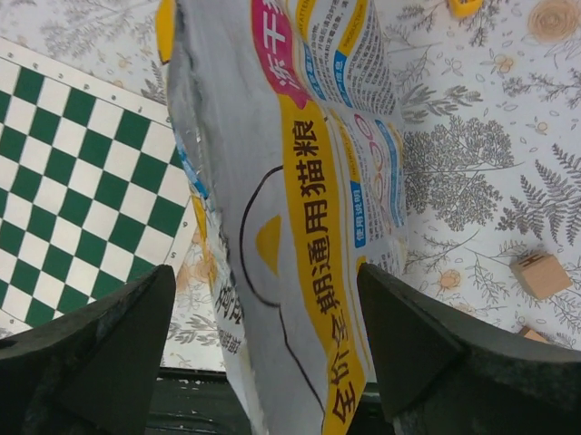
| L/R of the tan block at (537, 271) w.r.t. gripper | Right |
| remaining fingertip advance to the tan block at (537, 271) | 10 centimetres |
